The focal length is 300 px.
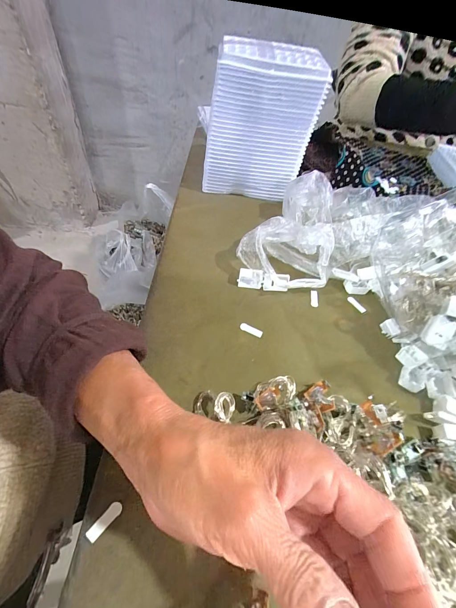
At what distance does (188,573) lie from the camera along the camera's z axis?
0.584 ft

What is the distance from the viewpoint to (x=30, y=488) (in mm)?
302

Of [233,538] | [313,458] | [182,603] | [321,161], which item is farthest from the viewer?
[321,161]

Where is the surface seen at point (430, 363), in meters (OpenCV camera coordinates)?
(0.188, 0.055, 0.275)

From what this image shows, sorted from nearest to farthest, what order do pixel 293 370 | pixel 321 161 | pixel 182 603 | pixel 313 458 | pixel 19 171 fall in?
pixel 313 458 < pixel 182 603 < pixel 293 370 < pixel 321 161 < pixel 19 171

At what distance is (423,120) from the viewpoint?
642mm

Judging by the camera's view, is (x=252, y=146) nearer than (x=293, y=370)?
No

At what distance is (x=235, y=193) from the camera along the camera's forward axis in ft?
1.418

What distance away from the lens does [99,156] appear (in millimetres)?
1253

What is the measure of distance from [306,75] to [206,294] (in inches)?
10.14

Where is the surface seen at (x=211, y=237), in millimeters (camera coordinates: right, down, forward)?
(-21, -85, 378)

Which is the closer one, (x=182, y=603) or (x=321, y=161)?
(x=182, y=603)

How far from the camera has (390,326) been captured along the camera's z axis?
302mm

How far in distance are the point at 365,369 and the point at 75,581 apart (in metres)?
0.264

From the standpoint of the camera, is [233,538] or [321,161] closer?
[233,538]

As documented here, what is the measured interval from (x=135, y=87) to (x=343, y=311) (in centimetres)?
113.7

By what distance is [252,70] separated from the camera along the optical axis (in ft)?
1.018

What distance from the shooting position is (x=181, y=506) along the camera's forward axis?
0.397 ft

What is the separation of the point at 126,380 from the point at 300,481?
11.1cm

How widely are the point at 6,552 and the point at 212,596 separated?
0.228 metres

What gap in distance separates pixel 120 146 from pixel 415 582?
142.1 cm

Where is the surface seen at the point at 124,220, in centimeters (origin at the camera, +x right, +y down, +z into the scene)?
(-40.3, -32.2, 114.7)

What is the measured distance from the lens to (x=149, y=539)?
0.611 ft
